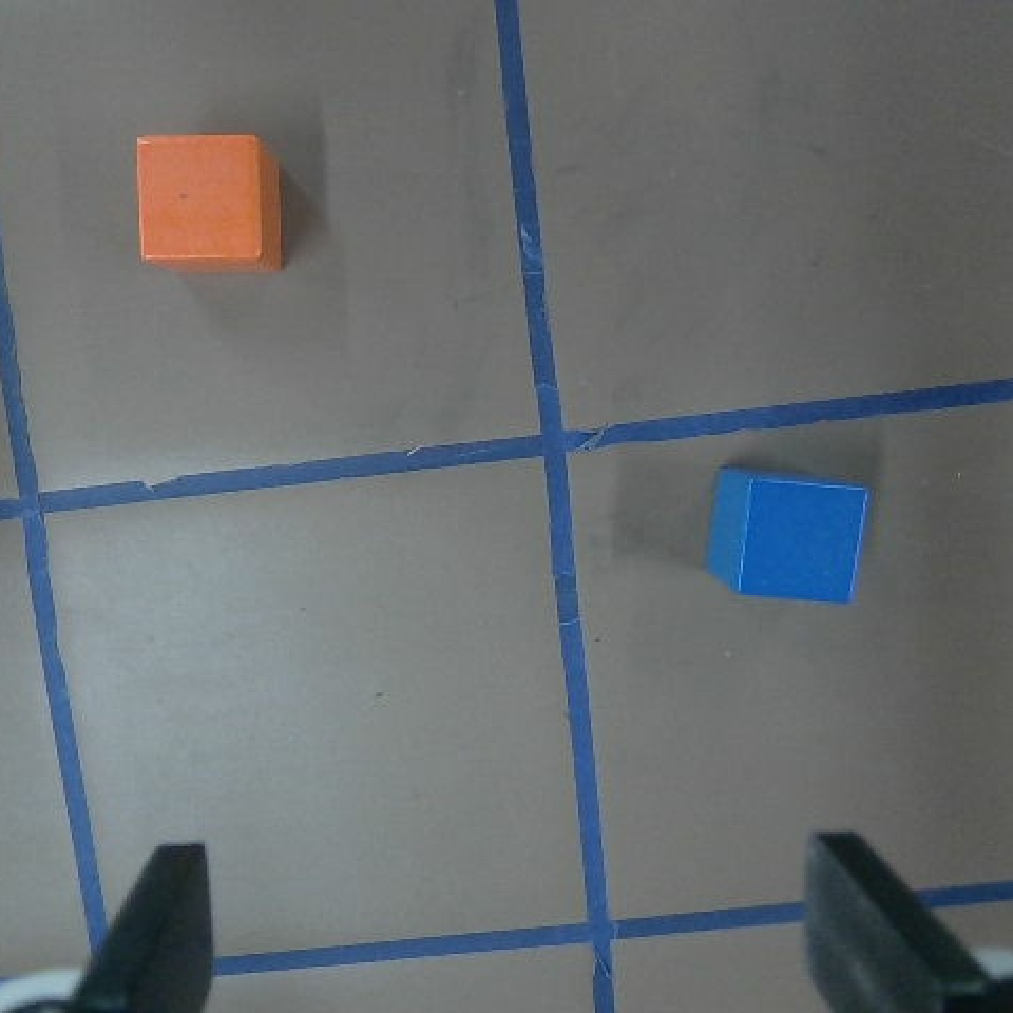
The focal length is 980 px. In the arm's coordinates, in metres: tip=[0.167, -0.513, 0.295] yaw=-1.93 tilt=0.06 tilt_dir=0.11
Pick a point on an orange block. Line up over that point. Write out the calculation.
Orange block: at (205, 184)
Spot straight below the gripper: (475, 595)
Offset right in the picture ~ -0.105 m
Offset up in the picture ~ 0.175 m
Picture right, in the arm's axes = (cos(yaw), sin(yaw)) = (cos(-1.93), sin(-1.93)) = (-0.352, -0.936)
Picture up, in the arm's axes = (-sin(yaw), cos(yaw)) = (0.936, -0.352)
Move = offset right * picture right + offset up * picture up = -0.105 * (-0.352, -0.936) + 0.175 * (0.936, -0.352) = (0.201, 0.037) m
Goal = tip + move = (0.167, -0.513) + (0.201, 0.037) = (0.368, -0.476) m
Distance to move = sqrt(0.201**2 + 0.037**2) = 0.204 m
Lined up already (within 0.02 m)? 0.204 >= 0.02, so no
